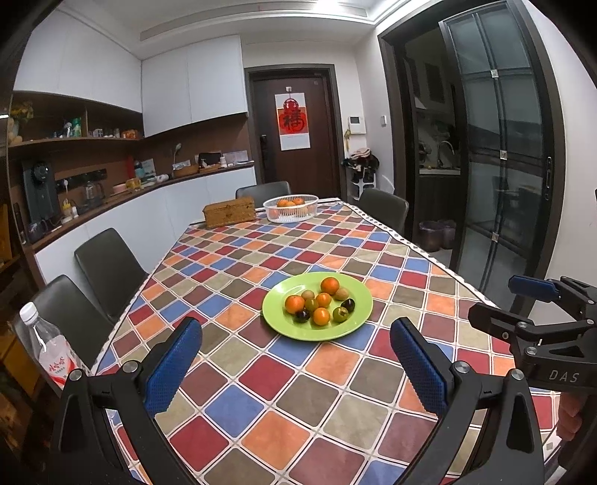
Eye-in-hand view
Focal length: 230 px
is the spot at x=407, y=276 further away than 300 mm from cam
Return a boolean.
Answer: True
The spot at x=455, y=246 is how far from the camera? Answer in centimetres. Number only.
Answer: 137.4
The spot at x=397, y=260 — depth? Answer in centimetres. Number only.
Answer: 59.6
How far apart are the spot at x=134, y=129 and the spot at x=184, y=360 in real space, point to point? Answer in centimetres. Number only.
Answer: 251.5
